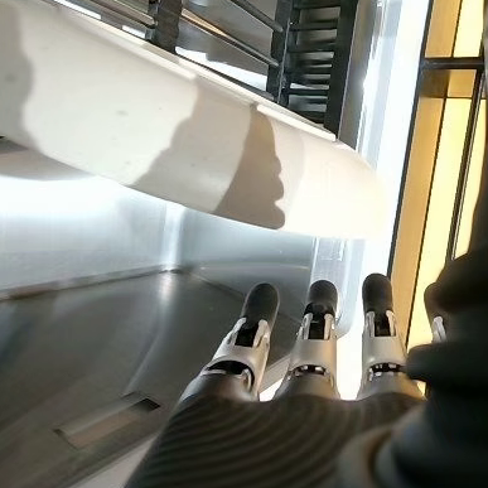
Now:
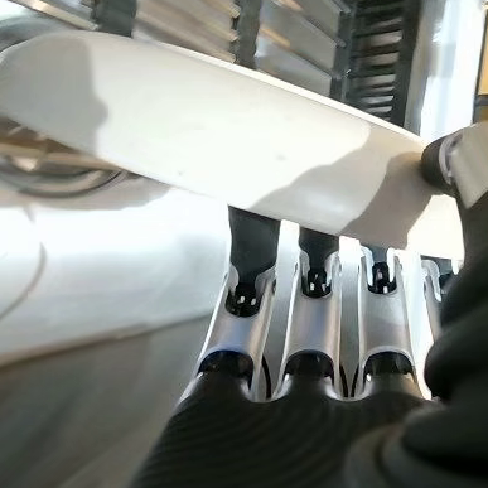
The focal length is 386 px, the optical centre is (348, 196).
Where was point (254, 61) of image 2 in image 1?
[182, 0]
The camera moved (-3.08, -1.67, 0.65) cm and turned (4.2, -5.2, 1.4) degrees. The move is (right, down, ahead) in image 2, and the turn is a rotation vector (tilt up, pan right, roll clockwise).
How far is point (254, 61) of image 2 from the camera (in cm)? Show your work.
Same point in image 1: (182, 0)
Lens distortion: small
Corrected for the turn = (182, 0) rotated by (-4.2, 5.2, -1.4) degrees = (223, 44)
Disparity in x = 223 - 254 = -31 px
Pixels from centre = 223 - 348 = -125 px
Depth = (focal length * move right - pixels from centre * move ahead) / disparity = (386 * (-3.08) - (-125) * 0.65) / (-31) = (-1188.88 - (-81.25)) / (-31) = -1107.63 / (-31) = 35.7 cm
